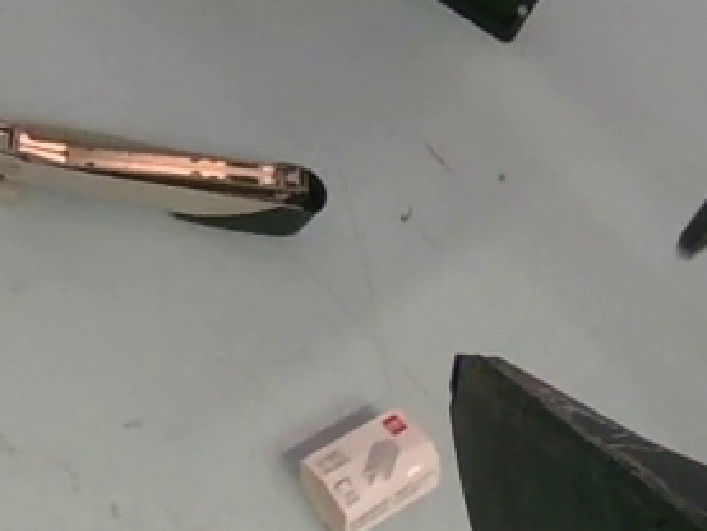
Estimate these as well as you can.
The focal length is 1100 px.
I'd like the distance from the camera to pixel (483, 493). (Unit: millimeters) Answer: Pixel (483, 493) sits about 140 mm away.
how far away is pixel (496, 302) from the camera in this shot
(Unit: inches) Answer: The camera is 21.9 in from pixel (496, 302).
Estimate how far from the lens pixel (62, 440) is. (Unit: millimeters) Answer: I'd say 424 mm.
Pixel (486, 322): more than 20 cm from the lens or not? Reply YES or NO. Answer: YES
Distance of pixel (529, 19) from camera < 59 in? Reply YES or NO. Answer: YES
